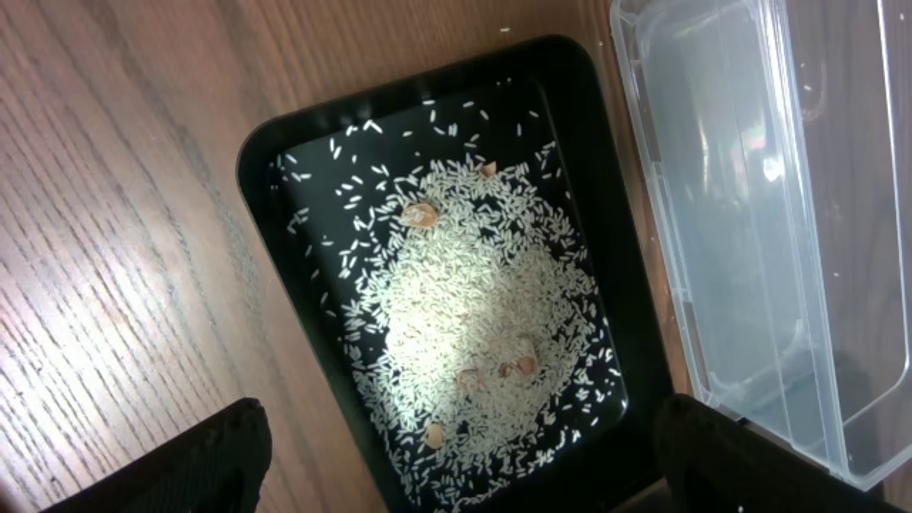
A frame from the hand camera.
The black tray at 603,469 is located 27.5 cm from the end effector's fingertips.
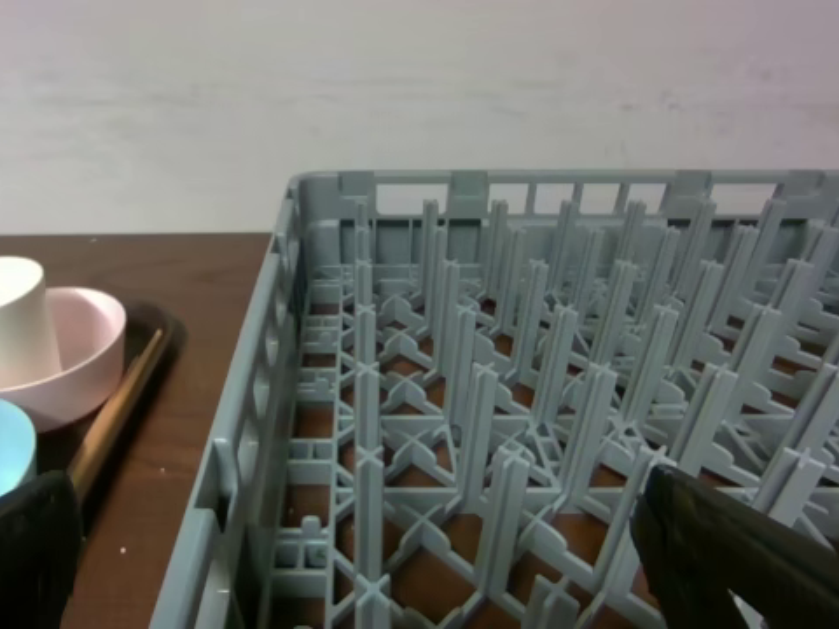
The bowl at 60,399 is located 28.7 cm from the end effector's fingertips.
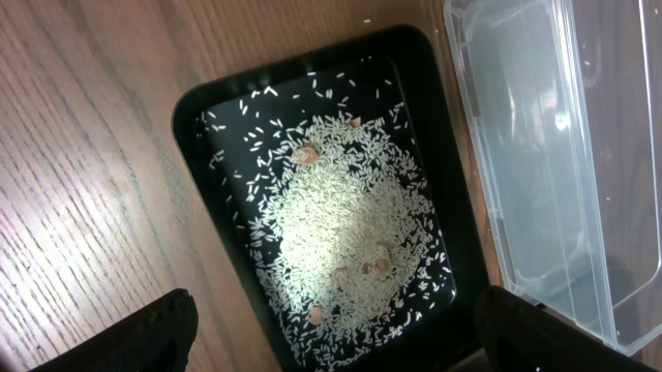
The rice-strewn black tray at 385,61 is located 23.2 cm from the end effector's fingertips.
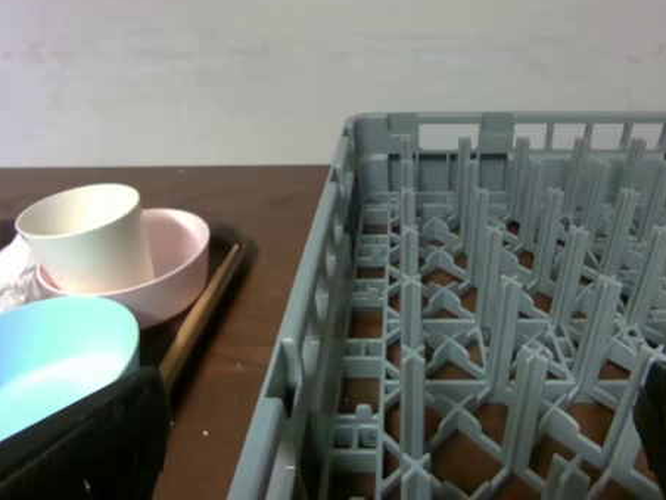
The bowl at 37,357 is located 30.7 cm from the end effector's fingertips.
